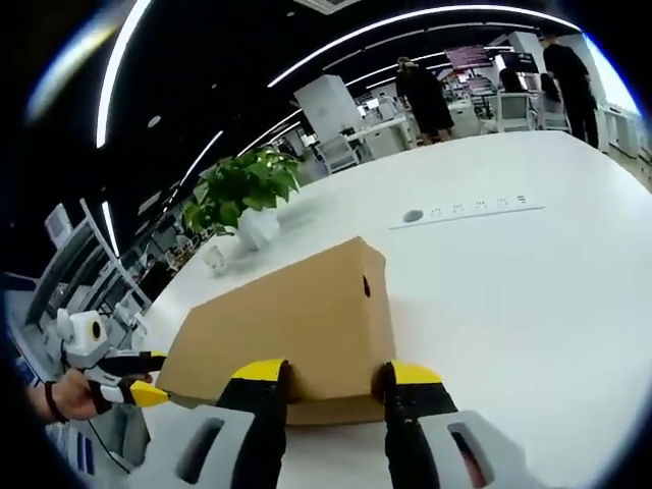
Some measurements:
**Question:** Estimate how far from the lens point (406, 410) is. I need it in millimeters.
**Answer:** 63

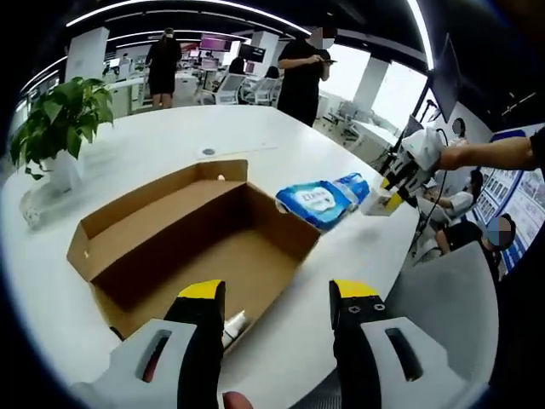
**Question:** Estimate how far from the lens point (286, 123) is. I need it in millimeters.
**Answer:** 949

